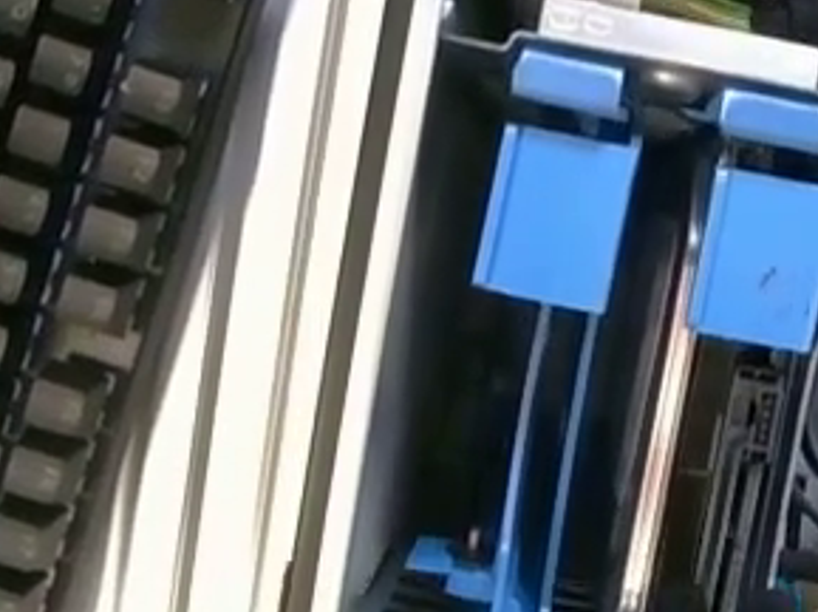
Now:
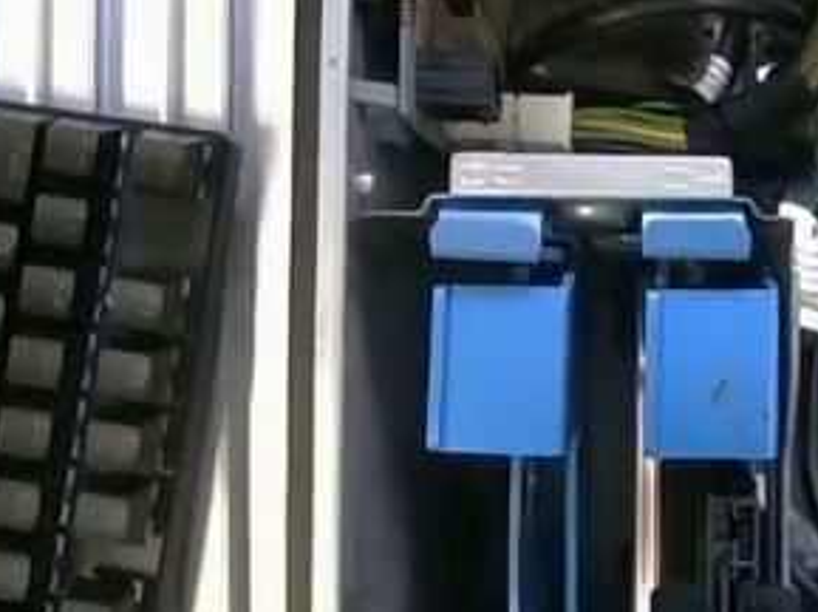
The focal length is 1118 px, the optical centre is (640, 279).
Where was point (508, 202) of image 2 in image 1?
[593, 54]
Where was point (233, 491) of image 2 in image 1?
[216, 299]
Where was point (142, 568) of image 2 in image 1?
[118, 361]
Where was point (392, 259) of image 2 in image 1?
[464, 89]
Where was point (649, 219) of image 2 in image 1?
[731, 96]
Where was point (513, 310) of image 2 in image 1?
[582, 161]
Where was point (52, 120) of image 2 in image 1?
out of view
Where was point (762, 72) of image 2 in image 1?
out of view
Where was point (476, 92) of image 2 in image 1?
out of view
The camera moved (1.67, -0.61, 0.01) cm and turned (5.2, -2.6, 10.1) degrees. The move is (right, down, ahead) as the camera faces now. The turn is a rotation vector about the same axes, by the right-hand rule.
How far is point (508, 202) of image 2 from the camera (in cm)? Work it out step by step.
In image 1: (593, 54)
Lens distortion: small
Without the rotation = (593, 54) rotated by (-5.2, 2.6, -10.1) degrees = (615, 165)
Disparity in x = 615 - 508 = 107 px
Pixels from centre = 615 - 640 = -25 px
Depth = (focal length * move right - pixels from centre * move ahead) / disparity = (1118 * 1.67 - (-25) * 0.01) / 107 = (1867.06 - (-0.25)) / 107 = 1867.31 / 107 = 17.5 cm
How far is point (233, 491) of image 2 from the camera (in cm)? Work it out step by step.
In image 1: (216, 299)
Lens distortion: small
Without the rotation = (216, 299) rotated by (-5.2, 2.6, -10.1) degrees = (288, 469)
Disparity in x = 288 - 233 = 55 px
Pixels from centre = 288 - 640 = -352 px
Depth = (focal length * move right - pixels from centre * move ahead) / disparity = (1118 * 1.67 - (-352) * 0.01) / 55 = (1867.06 - (-3.52)) / 55 = 1870.58 / 55 = 34.0 cm
